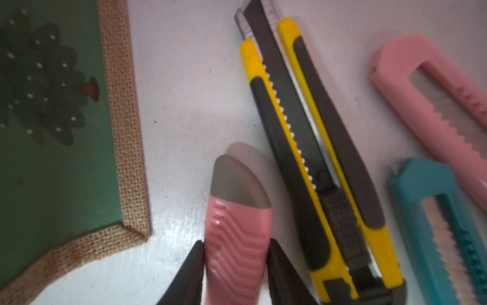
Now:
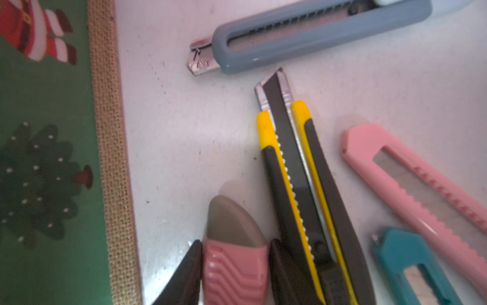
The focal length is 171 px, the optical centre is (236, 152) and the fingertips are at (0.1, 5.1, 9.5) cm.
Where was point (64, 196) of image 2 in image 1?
[71, 104]
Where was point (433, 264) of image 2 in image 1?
[456, 194]
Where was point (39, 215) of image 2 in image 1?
[46, 115]
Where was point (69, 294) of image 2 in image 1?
[81, 197]
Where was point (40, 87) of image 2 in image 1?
out of view
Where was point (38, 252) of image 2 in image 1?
[49, 150]
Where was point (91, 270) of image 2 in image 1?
[101, 180]
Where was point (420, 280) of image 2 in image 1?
[437, 211]
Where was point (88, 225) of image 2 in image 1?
[96, 137]
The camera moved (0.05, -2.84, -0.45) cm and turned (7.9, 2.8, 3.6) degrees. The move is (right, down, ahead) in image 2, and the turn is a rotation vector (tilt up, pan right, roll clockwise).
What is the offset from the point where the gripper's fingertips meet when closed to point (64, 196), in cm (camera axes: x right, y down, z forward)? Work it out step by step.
Match in image 1: (71, 104)
Lens distortion: small, but non-square pixels can throw off triangulation
Depth by eye: about 9.2 cm
Right of the camera: about -9.2 cm
Down from the camera: about 2.2 cm
From the fingertips = (right, down, depth) - fingertips = (-9.2, 2.2, 9.2) - (0.1, 5.1, 9.5) = (-9.3, -2.9, -0.3) cm
Would the fingertips close on that exact spot? no
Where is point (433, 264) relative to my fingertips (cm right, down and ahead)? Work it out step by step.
Match in image 1: (456, 194)
Lens distortion: small
Corrected for the turn = (456, 194) rotated by (-7.9, -2.8, -3.6) degrees = (445, 203)
Shift in y = 203 - 264 = -61 px
Pixels from centre = 203 - 152 = 51 px
Depth = (focal length * move down - pixels from centre * move ahead) / shift = (171 * (-2.84) - 51 * (-0.45)) / (-61) = (-485.64 - (-22.95)) / (-61) = -462.69 / (-61) = 7.6 cm
Right of the camera: about 8.8 cm
Down from the camera: about 4.6 cm
From the fingertips = (right, down, depth) - fingertips = (8.8, 4.6, 7.6) - (0.1, 5.1, 9.5) = (8.7, -0.5, -1.9) cm
Would the fingertips close on that exact spot? no
